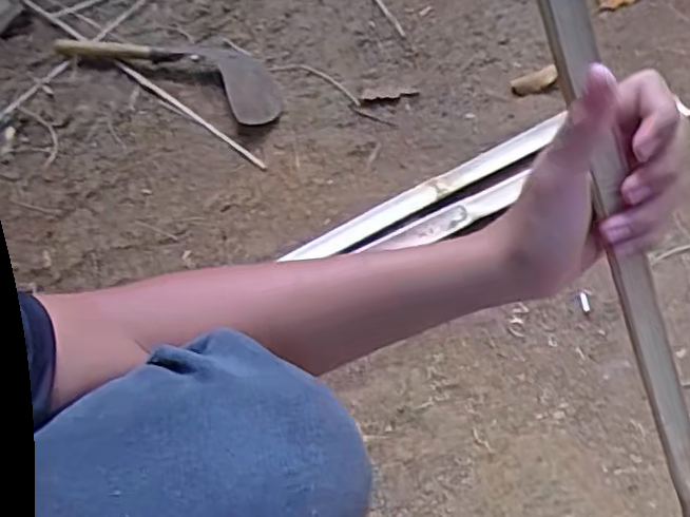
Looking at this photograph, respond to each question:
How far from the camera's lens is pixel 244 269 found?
438 millimetres

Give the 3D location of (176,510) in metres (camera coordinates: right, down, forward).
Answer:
(-0.065, 0.096, 0.266)

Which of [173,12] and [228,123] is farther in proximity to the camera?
[173,12]

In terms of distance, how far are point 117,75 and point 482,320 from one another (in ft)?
2.261

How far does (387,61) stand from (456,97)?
0.449ft

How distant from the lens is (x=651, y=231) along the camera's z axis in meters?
0.378

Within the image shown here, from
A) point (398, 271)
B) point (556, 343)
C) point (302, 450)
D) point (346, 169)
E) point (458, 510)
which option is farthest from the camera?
point (346, 169)

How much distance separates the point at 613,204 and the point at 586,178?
3.8 cm

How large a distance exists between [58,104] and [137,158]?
0.188m

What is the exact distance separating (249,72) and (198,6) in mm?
253

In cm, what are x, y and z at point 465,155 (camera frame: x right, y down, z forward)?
(17.9, -15.3, 103.0)

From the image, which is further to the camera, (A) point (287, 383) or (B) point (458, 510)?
(B) point (458, 510)

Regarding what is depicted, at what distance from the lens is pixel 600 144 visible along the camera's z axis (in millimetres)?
339

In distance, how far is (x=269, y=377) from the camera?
31.6 centimetres

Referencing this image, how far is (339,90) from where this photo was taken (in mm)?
1078

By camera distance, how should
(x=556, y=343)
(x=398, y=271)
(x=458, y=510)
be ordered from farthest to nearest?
(x=556, y=343)
(x=458, y=510)
(x=398, y=271)

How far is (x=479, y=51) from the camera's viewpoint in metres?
1.146

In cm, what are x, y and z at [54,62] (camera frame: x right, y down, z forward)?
(-47.0, -31.6, 112.1)

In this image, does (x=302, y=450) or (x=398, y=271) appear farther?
(x=398, y=271)

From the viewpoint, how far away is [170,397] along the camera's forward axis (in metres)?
0.303

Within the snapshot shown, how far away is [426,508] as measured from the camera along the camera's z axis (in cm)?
74.5

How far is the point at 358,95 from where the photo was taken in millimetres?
1090

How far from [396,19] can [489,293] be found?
0.886 metres
